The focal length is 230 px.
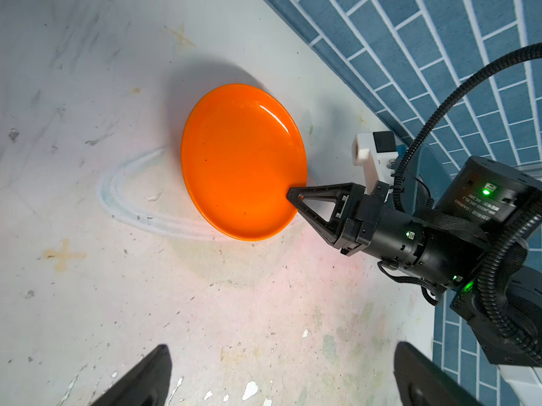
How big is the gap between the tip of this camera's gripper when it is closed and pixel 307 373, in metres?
0.291

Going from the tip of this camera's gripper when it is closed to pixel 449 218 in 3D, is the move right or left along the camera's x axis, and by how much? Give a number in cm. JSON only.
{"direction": "right", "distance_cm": 13.9}

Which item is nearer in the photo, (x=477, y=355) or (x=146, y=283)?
(x=146, y=283)

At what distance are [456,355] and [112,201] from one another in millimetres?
873

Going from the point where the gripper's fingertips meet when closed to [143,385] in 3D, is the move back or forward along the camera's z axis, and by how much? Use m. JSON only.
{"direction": "back", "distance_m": 0.020}

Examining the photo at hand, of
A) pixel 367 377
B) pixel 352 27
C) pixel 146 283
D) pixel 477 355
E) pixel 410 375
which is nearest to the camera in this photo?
pixel 410 375

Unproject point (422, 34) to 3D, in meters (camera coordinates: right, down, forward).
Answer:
(0.217, -0.225, 0.329)

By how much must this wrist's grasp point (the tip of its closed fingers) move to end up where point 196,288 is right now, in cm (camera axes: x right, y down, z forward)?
(-8.2, 2.7, 14.5)

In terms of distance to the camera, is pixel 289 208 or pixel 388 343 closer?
pixel 289 208

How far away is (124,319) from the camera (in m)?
0.199

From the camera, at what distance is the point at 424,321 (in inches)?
22.36

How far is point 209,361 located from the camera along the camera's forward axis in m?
0.238

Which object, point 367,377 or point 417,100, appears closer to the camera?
point 367,377

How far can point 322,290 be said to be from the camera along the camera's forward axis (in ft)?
1.137

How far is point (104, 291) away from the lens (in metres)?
0.193

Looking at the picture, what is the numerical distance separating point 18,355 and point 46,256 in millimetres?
65

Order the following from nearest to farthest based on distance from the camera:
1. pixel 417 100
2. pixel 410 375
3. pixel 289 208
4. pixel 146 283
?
pixel 410 375 < pixel 146 283 < pixel 289 208 < pixel 417 100

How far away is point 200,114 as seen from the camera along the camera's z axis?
24.2 cm

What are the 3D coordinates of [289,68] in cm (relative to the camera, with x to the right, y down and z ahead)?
(2.7, -18.0, 33.8)

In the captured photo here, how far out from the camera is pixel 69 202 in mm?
187

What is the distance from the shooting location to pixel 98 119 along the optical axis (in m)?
0.202

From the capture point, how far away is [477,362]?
55.7 centimetres

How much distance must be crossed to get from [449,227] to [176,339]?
0.866 feet

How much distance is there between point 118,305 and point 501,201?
31.2 cm

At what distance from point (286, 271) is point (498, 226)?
0.724ft

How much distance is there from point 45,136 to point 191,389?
244 mm

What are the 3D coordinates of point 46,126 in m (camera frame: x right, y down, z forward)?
(-0.167, -0.054, 0.184)
